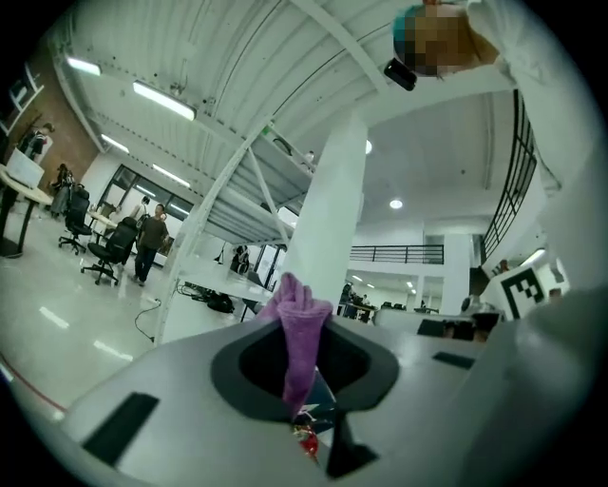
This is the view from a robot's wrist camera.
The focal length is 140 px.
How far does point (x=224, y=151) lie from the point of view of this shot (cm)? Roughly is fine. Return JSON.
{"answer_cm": 228}
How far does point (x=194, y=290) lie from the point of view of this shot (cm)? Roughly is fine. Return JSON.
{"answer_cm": 133}
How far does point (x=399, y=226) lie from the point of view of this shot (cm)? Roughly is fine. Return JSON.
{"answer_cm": 541}
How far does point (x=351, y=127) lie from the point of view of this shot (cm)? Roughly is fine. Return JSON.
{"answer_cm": 86}
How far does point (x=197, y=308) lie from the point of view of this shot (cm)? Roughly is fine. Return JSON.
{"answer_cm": 101}
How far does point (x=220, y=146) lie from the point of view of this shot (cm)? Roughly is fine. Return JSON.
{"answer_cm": 217}
